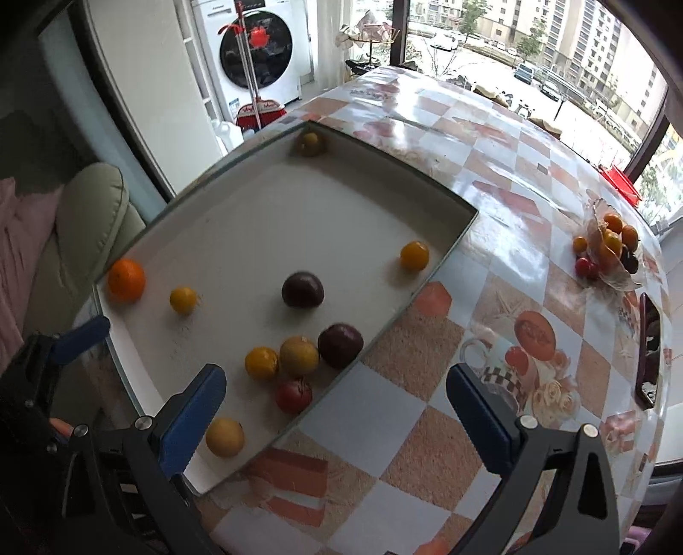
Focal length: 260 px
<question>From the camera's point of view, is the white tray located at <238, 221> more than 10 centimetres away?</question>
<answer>yes</answer>
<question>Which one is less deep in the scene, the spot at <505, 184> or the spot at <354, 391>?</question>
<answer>Looks like the spot at <354, 391>.</answer>
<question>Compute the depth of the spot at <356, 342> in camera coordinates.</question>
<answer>It's roughly 15.8 centimetres from the lens.</answer>
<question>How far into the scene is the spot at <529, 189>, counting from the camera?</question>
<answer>Roughly 25.2 centimetres.</answer>
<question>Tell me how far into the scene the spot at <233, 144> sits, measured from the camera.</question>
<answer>Roughly 98.8 centimetres from the viewpoint.</answer>
